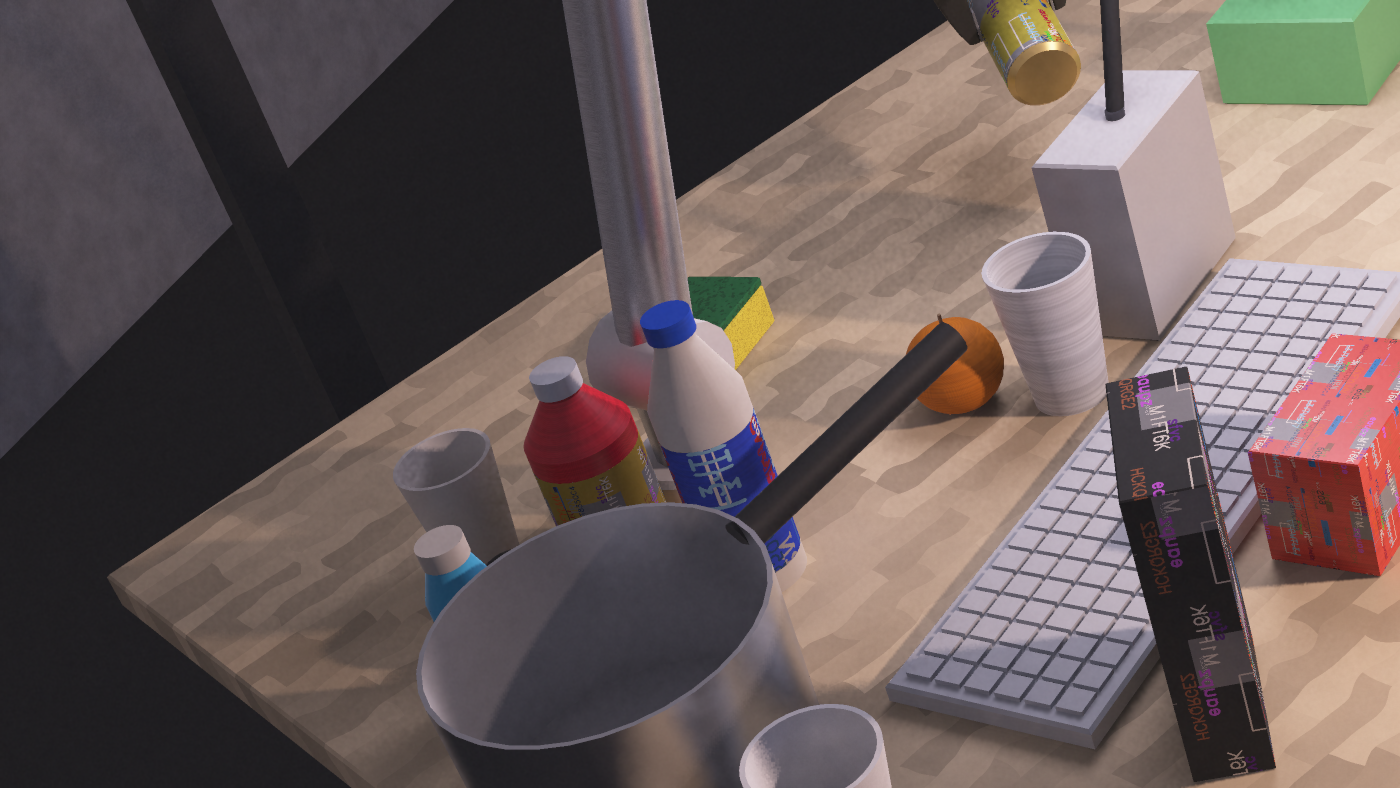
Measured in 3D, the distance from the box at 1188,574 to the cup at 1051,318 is 0.35 meters.
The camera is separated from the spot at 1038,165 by 1.47 meters.
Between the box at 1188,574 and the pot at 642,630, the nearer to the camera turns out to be the box.
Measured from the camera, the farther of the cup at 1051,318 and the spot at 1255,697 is the cup at 1051,318.
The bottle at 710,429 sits 1.34 meters from the camera.
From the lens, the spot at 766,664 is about 1.20 meters away.
